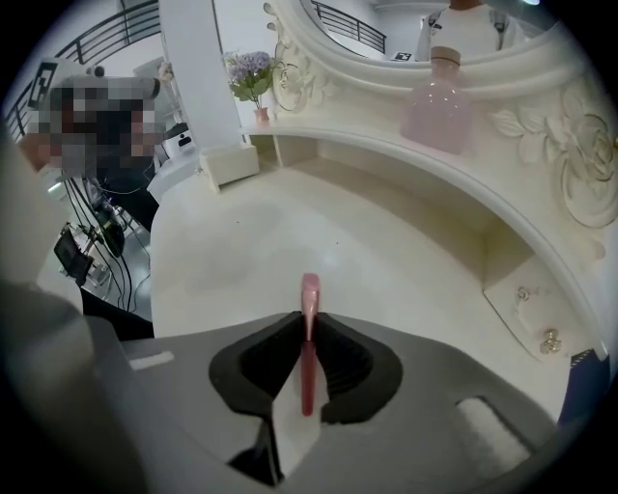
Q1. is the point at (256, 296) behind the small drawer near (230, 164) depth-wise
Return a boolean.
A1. false

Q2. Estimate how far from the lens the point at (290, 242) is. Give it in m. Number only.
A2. 0.158

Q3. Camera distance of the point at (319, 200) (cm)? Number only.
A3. 20.4

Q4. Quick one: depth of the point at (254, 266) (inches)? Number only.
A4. 5.6

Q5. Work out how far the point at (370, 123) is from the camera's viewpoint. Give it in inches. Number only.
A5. 7.4

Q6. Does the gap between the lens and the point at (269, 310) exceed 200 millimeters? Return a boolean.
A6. false

